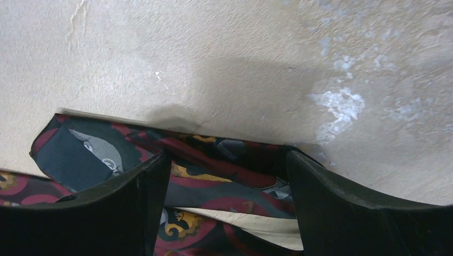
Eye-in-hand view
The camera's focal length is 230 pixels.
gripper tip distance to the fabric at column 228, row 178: 22 mm
